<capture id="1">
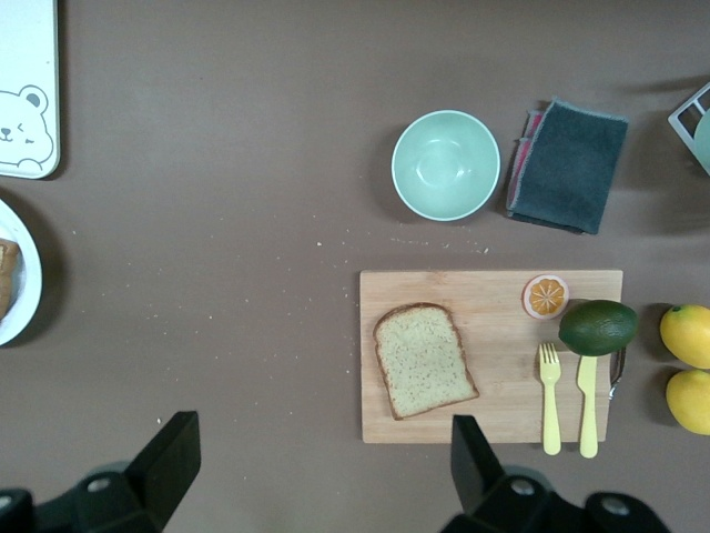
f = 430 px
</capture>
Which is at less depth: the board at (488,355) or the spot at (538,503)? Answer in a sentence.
Pretty sure it's the spot at (538,503).
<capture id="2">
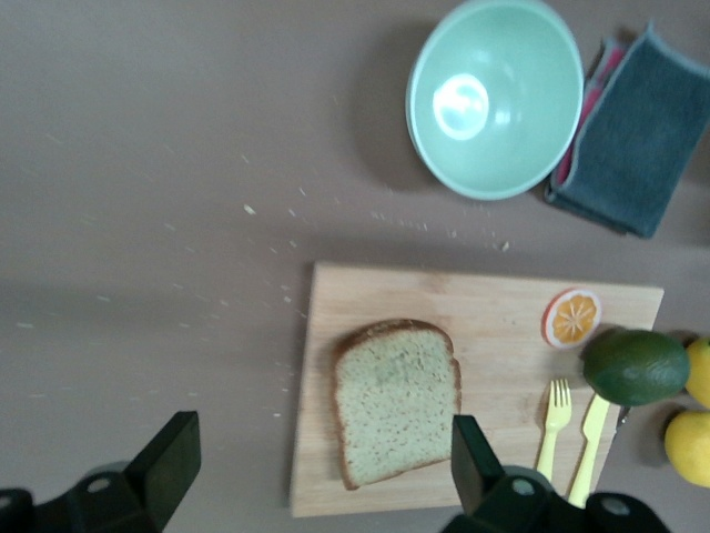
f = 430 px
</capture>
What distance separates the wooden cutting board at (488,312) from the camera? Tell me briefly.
Around 36.5 cm.
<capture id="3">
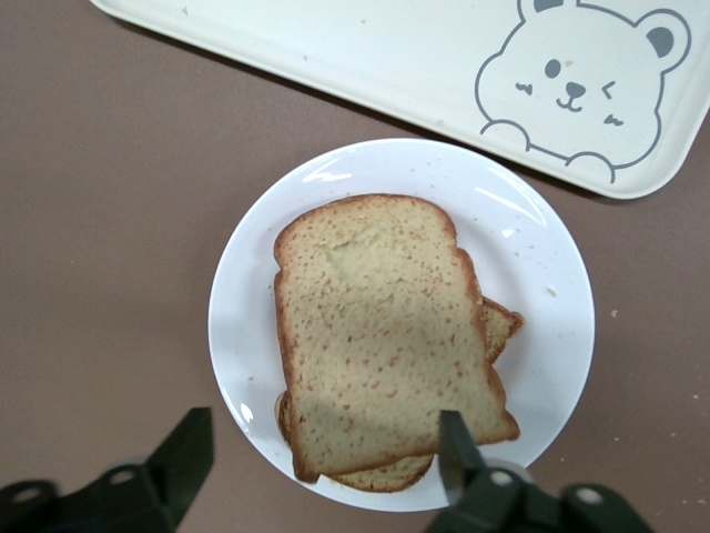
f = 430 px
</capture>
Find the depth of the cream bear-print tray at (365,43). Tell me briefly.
Around 25.9 cm.
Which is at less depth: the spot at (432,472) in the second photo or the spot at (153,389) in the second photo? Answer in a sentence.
The spot at (153,389) in the second photo is closest.
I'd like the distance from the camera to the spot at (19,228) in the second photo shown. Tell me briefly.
28.1 cm, roughly.
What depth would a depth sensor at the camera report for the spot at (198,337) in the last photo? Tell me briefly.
Close to 29.1 cm.
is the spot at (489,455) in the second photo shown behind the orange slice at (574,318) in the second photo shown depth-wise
no
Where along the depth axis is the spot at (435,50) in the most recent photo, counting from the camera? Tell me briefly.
25.8 cm, roughly.
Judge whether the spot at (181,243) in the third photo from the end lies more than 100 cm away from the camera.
no
